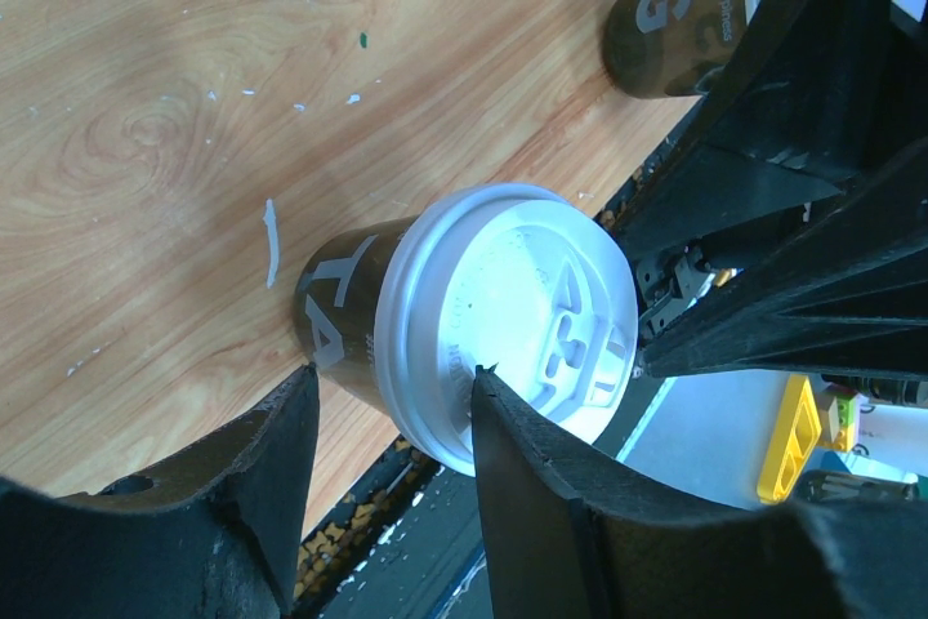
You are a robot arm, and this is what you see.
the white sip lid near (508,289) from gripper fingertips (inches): 1.6
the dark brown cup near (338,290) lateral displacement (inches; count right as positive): -0.8
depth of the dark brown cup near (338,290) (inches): 7.3
